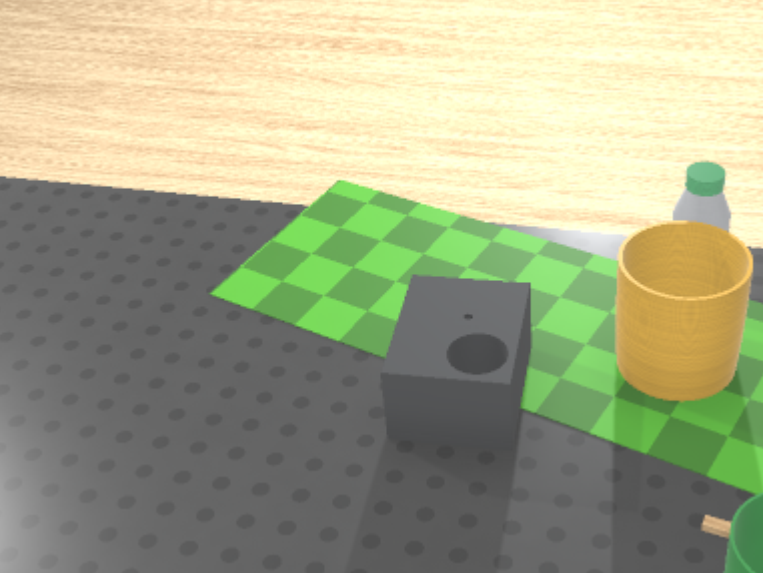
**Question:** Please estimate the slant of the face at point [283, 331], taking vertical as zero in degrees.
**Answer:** 89

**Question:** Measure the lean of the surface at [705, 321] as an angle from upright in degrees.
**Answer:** 0

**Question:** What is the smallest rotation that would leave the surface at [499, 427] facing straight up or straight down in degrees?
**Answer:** 90

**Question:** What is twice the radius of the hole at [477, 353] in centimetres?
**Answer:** 4.5

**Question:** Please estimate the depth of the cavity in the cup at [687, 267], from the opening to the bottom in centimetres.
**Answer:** 9.5

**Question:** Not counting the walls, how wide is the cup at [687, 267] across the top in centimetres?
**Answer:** 9.2

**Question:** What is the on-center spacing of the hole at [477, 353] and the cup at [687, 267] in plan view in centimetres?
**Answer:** 16.7

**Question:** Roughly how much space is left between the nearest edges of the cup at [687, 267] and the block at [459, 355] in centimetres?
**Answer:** 6.6

